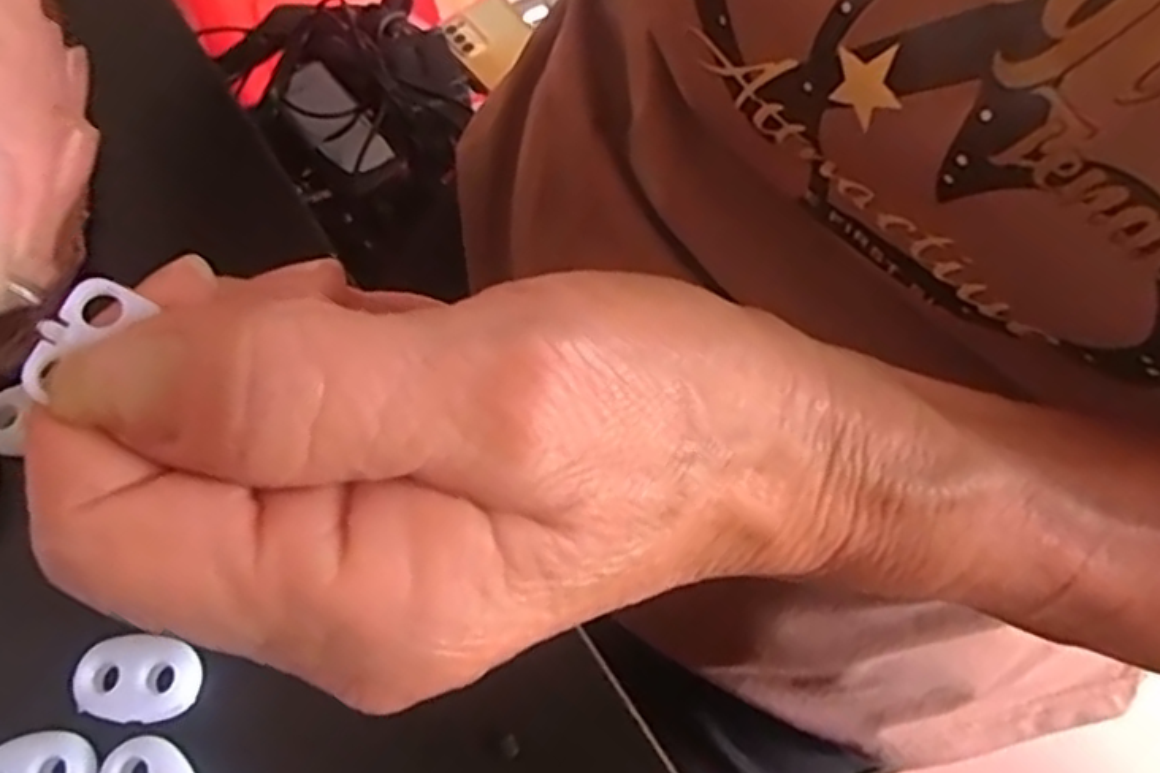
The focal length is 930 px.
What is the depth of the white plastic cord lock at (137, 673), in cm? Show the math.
Edge pixels: (72, 679), (203, 679)
Physical size: about 2.4 cm
Apparent size = 203 - 72 = 131 px
Distance = focal length * physical size / apparent size = 930 * 2.4 / 131 = 17.0 cm
